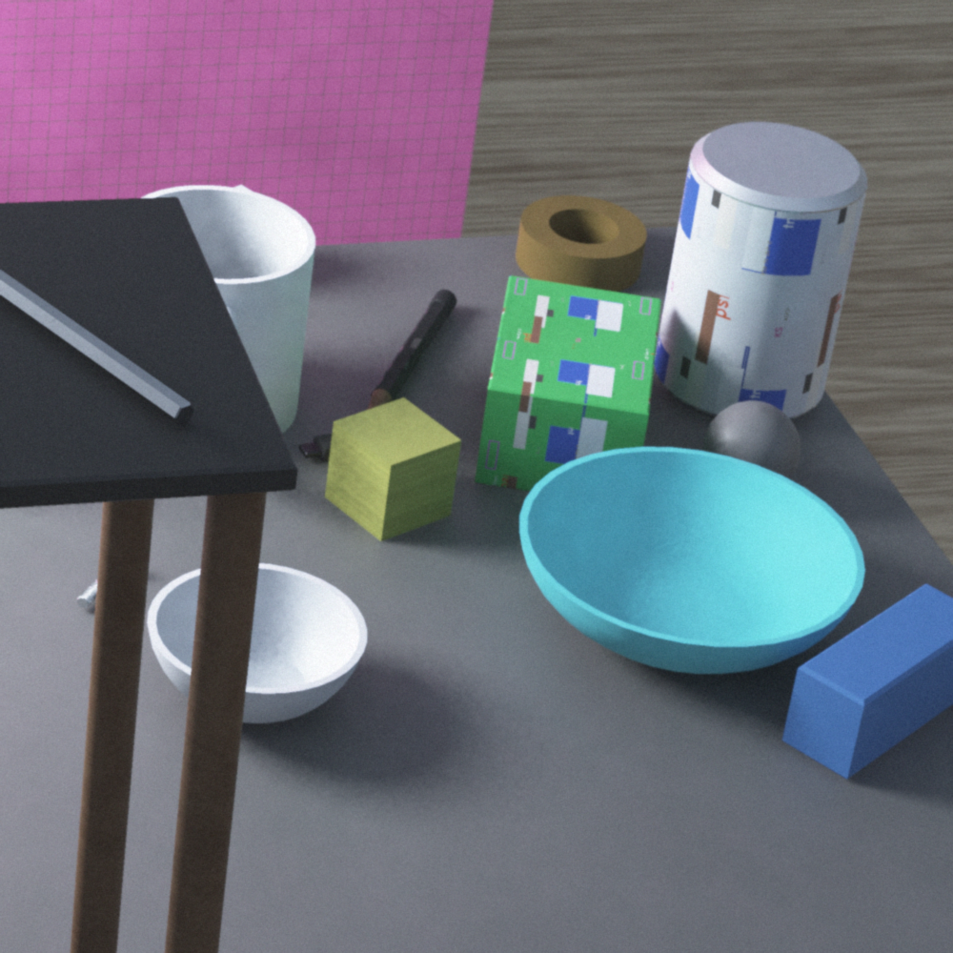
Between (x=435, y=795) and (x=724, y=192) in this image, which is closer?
(x=435, y=795)

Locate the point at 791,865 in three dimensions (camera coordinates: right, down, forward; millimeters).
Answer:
(111, 137, 1167)

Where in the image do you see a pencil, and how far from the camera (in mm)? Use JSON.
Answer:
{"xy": [413, 349], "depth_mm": 1410}

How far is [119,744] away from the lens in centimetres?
99.9

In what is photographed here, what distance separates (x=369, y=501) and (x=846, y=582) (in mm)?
189

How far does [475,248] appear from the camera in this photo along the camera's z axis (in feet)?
4.953

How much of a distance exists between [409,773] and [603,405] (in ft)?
0.675

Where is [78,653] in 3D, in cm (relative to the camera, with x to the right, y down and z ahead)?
(-14.6, 6.5, 121.9)

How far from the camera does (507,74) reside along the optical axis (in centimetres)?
336.4

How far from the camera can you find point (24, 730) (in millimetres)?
1178

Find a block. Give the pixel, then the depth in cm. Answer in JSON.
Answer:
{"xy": [875, 684], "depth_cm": 120.2}

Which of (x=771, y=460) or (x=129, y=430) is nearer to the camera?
(x=129, y=430)

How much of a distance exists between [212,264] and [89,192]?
0.467 metres

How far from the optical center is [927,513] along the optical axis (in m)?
2.773

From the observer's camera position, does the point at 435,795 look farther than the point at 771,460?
No

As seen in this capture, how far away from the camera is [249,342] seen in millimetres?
1318

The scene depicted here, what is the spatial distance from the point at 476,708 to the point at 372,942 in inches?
5.45

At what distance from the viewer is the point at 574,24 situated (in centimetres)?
348.3

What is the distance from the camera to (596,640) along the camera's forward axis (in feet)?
4.059
